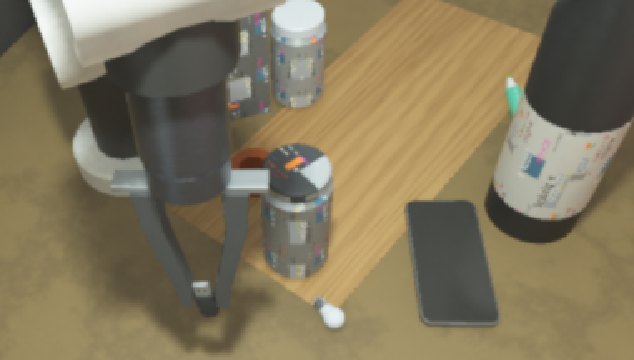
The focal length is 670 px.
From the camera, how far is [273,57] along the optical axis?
2.593ft

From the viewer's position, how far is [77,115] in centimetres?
82.3

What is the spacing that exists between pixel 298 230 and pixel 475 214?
8.26 inches

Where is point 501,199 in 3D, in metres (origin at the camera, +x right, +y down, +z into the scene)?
(0.175, 0.019, 0.701)

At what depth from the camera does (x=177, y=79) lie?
1.114 feet

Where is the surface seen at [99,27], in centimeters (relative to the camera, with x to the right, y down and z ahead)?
(-9.8, -6.9, 29.2)

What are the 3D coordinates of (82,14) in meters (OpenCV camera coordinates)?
(-0.102, -0.072, 0.281)

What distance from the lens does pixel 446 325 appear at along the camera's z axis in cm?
64.5

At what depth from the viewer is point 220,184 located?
0.417 meters

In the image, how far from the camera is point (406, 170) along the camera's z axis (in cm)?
77.4

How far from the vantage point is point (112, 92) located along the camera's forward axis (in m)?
0.656

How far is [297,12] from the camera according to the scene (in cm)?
76.4

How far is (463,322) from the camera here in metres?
0.644
